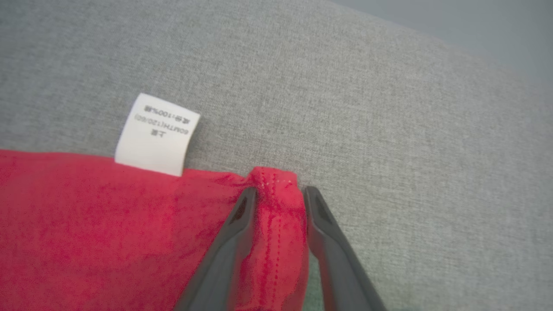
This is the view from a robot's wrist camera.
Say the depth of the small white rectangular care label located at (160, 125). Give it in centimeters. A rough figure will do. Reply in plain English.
In this image, the depth of the small white rectangular care label located at (160, 125) is roughly 8 cm.
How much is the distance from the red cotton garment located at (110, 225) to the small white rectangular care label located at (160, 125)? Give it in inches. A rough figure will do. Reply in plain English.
The actual distance between the red cotton garment located at (110, 225) and the small white rectangular care label located at (160, 125) is close to 2 in.
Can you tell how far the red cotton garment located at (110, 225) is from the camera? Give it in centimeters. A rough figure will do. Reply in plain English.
The red cotton garment located at (110, 225) lies at roughly 9 cm from the camera.
